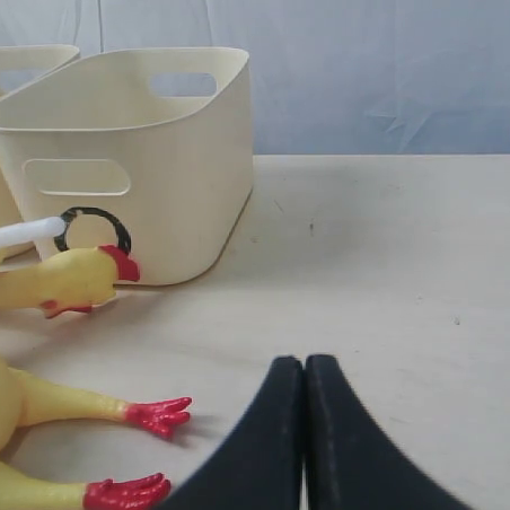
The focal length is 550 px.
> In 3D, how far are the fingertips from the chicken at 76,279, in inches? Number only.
13.1
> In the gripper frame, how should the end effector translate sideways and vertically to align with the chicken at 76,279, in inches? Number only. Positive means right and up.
[-6.4, -3.6]
